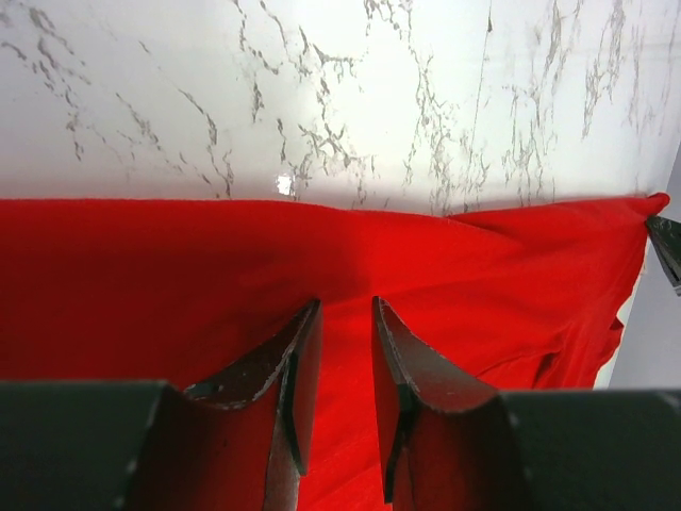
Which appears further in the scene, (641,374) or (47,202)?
(641,374)

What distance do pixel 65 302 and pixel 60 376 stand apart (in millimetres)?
19

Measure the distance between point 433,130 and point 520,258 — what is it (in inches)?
4.48

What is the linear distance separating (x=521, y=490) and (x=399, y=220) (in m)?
0.134

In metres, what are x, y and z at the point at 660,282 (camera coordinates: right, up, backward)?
(0.477, -0.038, -0.627)

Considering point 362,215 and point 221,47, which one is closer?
point 221,47

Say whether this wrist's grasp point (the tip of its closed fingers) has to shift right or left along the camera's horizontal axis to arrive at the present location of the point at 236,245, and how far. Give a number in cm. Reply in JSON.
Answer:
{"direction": "left", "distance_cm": 2.9}

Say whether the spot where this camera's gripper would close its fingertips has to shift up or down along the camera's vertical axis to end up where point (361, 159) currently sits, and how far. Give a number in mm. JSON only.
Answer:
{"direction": "up", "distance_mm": 54}

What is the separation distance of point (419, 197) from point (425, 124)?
0.031 metres

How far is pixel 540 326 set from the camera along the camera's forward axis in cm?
30.8

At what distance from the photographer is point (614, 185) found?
0.380m

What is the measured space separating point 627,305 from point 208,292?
70.6 centimetres

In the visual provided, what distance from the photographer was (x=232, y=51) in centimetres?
10.9

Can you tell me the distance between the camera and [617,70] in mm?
307

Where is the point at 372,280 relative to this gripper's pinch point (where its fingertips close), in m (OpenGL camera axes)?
(0.012, 0.010, -0.013)

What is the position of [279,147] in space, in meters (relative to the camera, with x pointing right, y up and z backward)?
(-0.020, 0.033, -0.126)

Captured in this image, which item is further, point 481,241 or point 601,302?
point 601,302

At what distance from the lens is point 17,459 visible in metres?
0.030

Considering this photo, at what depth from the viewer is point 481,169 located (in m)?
0.211

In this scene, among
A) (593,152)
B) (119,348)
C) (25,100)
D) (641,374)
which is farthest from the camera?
(641,374)

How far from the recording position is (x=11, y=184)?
0.278 feet

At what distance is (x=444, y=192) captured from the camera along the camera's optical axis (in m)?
0.193

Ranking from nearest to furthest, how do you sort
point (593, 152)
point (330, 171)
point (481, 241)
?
point (330, 171)
point (481, 241)
point (593, 152)

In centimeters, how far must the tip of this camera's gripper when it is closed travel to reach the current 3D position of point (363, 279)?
1.6

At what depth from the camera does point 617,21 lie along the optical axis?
11.10 inches

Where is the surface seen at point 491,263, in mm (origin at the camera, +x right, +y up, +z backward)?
(78, -3, -224)

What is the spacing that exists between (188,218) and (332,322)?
70 millimetres
